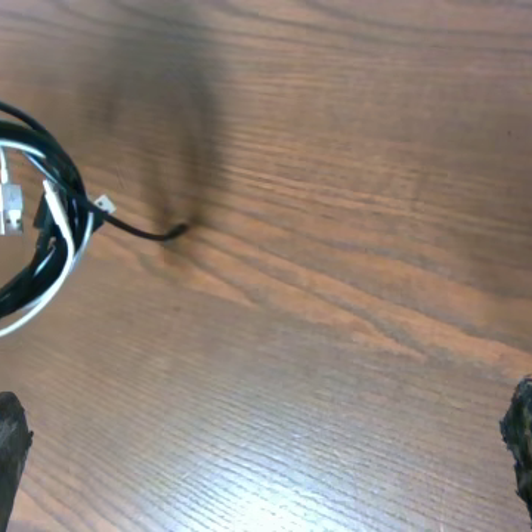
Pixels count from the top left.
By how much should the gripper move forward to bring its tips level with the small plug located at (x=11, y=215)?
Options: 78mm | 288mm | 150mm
150mm
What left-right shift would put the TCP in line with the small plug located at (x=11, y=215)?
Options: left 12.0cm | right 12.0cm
left 12.0cm
